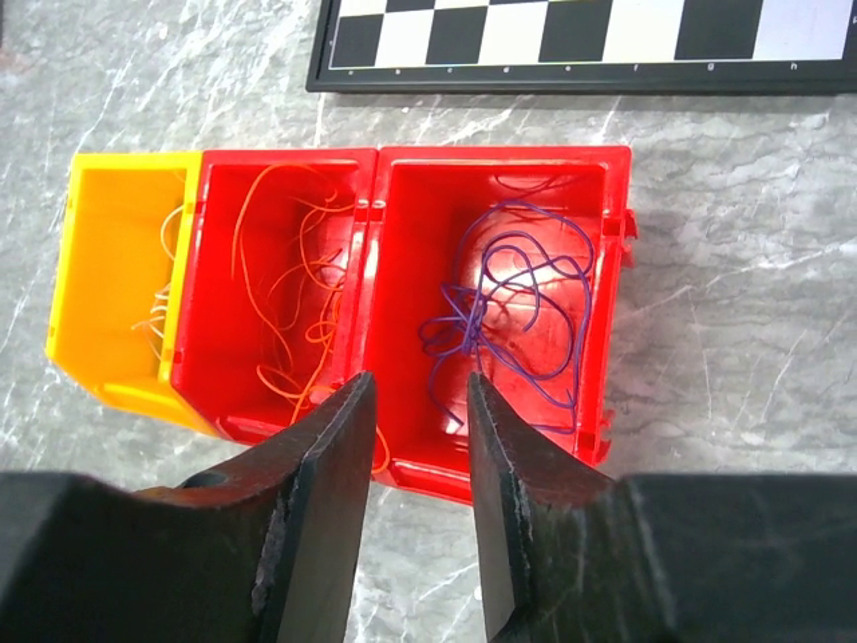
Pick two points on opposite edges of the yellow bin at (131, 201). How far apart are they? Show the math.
Actual span: about 18.0 cm
Edges: (119, 154), (131, 411)
Apparent span = sqrt((131 - 119)^2 + (411 - 154)^2) = 257 px
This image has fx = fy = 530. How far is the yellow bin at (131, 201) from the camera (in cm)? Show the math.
Distance = focal length * actual span / apparent span = 530 * 18.0 / 257 = 37.1 cm
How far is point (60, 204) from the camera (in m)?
0.487
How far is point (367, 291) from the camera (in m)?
0.259
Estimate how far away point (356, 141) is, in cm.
36.3
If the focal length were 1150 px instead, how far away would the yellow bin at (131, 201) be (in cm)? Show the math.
Distance = focal length * actual span / apparent span = 1150 * 18.0 / 257 = 80.5 cm
